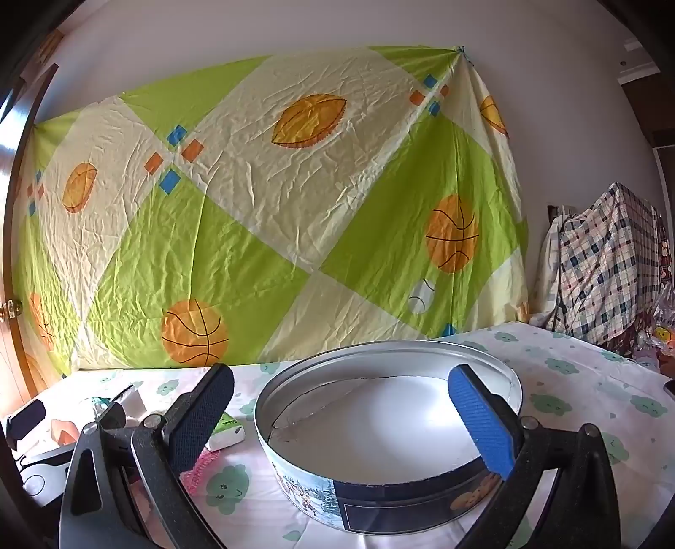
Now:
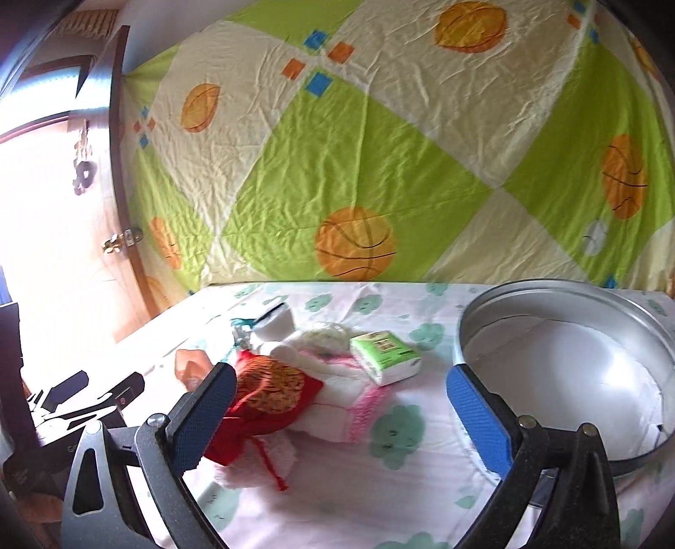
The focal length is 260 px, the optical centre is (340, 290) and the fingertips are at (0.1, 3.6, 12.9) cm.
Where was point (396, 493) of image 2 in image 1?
[232, 532]
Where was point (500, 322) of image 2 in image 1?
[318, 390]
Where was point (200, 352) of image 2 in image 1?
[70, 423]
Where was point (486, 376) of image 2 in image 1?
[302, 436]
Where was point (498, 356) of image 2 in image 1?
[314, 419]
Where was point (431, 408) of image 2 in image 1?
[254, 466]
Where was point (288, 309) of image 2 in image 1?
[136, 390]
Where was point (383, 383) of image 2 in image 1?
[213, 449]
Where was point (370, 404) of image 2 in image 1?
[199, 463]
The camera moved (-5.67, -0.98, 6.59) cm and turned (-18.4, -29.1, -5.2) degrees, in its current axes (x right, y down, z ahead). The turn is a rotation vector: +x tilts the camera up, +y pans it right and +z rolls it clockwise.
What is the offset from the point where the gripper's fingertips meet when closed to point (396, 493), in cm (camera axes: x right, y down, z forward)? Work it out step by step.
Same point in image 1: (232, 532)
Lens distortion: too large to triangulate
Depth: about 14.0 cm
Right of the camera: about 4.0 cm
Down from the camera: about 14.4 cm
Offset = (right, down, depth) - fingertips = (4.0, 14.4, 14.0) - (0.1, 3.6, 12.9) = (3.9, 10.8, 1.1) cm
Between the fingers? no
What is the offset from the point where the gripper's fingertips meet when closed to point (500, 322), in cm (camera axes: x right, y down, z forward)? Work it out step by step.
Same point in image 1: (318, 390)
Lens distortion: too large to triangulate
Depth: about 27.7 cm
Right of the camera: about 19.9 cm
Down from the camera: about 4.0 cm
Offset = (right, down, depth) - fingertips = (19.9, 4.0, 27.7) - (0.1, 3.6, 12.9) = (19.8, 0.4, 14.8) cm
Between the fingers? no
